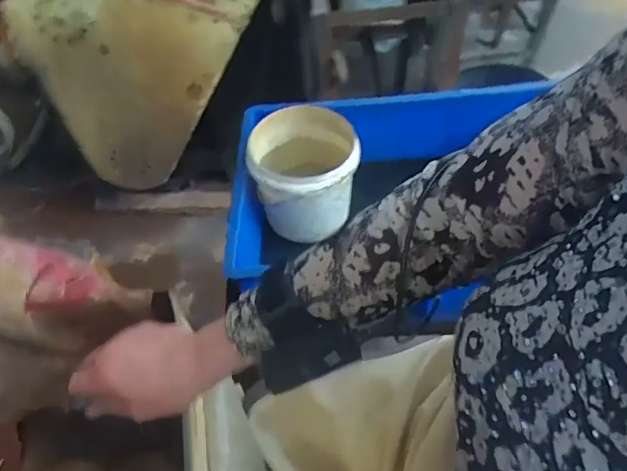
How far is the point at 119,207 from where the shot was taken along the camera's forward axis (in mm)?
1796

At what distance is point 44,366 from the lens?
55.5 centimetres

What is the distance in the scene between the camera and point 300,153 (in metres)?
0.846

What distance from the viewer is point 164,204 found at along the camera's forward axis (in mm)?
1833

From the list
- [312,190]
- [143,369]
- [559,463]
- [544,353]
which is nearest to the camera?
[559,463]

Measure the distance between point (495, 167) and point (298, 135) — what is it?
1.768 feet

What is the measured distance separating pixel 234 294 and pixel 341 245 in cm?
28.8

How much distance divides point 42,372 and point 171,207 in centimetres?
131.8

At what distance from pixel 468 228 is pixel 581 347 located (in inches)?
4.94

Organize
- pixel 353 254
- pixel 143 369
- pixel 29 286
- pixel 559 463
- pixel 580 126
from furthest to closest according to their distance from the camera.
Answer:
pixel 29 286, pixel 143 369, pixel 353 254, pixel 580 126, pixel 559 463

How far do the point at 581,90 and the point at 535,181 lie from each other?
5.0cm

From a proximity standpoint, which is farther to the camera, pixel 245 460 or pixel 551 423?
pixel 245 460

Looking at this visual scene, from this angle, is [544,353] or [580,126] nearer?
[544,353]

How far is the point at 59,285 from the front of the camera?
530mm

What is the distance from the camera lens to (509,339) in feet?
0.791

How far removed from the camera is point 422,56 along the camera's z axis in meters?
2.295

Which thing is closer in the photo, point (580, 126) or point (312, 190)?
point (580, 126)

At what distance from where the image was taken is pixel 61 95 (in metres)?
1.316

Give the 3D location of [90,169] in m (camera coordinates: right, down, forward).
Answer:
(-0.704, -0.209, 1.618)

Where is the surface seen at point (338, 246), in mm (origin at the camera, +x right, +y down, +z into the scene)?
(19, 8, 382)

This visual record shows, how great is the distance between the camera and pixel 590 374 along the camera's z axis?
0.666ft

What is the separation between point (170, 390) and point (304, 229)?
1.292 feet

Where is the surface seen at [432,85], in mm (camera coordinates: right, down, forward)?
(435, -549, 1904)
